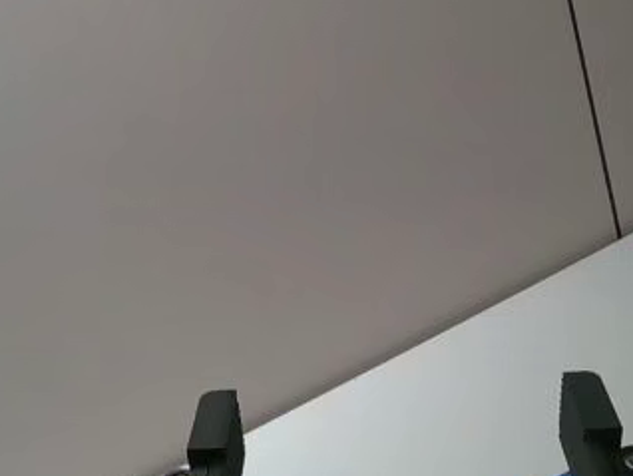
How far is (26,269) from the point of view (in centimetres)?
52.5

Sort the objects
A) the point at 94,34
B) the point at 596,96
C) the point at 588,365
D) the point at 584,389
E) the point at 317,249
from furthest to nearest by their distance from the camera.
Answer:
the point at 596,96 > the point at 317,249 > the point at 588,365 > the point at 94,34 > the point at 584,389

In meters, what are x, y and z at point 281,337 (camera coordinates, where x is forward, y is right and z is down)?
(0.604, -0.025, 0.073)

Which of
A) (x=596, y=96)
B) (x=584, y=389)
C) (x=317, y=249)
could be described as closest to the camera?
(x=584, y=389)

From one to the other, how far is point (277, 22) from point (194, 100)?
3.09 inches

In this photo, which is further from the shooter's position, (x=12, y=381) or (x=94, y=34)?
(x=12, y=381)

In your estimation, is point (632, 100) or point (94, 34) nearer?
point (94, 34)

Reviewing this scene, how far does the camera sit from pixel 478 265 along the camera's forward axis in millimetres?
647

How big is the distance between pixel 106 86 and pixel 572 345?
370 millimetres

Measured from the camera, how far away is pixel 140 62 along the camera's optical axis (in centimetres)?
50.9

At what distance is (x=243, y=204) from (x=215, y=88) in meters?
0.085

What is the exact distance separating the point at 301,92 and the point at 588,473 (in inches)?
16.67

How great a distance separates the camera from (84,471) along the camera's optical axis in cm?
58.0

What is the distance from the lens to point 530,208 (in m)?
0.648

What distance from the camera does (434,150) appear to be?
1.973ft

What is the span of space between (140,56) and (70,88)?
0.048m

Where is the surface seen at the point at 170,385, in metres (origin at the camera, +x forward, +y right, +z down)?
(0.584, -0.104, 0.104)

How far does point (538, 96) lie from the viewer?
619 mm

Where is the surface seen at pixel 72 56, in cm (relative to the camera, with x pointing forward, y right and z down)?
(49.5, -15.4, -11.5)

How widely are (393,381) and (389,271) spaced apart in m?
0.082

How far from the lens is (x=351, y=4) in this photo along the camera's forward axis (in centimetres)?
54.5

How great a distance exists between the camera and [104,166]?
1.712 feet

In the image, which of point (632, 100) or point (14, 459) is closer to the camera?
point (14, 459)
